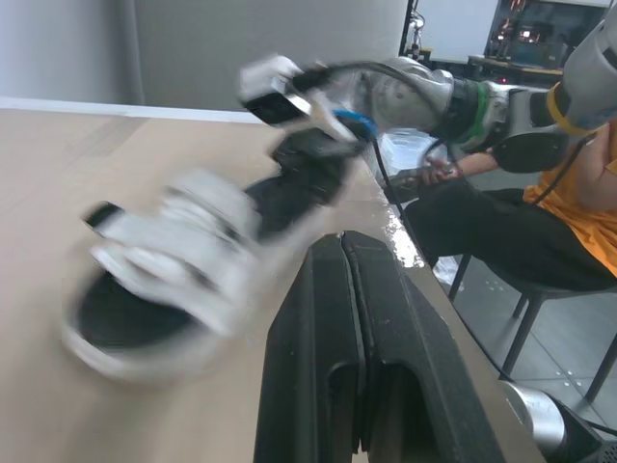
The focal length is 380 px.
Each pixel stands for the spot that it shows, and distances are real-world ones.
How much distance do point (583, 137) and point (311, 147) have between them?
239 mm

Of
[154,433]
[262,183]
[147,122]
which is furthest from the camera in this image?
[147,122]

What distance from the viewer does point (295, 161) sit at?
0.29 m

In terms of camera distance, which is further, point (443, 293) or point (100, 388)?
point (443, 293)

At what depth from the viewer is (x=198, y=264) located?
210 millimetres

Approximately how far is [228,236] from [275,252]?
4.8 cm

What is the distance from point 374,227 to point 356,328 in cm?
32.8

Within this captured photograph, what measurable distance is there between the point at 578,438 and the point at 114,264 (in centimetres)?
46.4

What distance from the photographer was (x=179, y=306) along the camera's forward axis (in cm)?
20.8

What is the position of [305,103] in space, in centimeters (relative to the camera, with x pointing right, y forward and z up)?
(-0.4, 27.0, 9.0)

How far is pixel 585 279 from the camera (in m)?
0.96

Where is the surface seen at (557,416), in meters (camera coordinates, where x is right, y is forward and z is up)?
(0.258, 0.392, -0.195)

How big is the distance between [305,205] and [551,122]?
22.8cm

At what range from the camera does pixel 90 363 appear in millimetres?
200

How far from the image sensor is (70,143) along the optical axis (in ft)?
1.71

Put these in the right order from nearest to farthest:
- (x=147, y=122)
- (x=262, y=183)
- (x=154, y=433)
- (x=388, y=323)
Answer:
1. (x=388, y=323)
2. (x=154, y=433)
3. (x=262, y=183)
4. (x=147, y=122)

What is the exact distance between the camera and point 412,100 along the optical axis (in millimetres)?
336

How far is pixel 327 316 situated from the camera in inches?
2.48

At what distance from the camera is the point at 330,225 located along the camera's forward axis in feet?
1.24

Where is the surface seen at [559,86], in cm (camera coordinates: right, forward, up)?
(21.0, 31.7, 12.1)

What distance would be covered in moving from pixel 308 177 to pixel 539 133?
210mm

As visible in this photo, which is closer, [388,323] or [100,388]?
[388,323]

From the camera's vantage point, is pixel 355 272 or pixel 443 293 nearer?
pixel 355 272
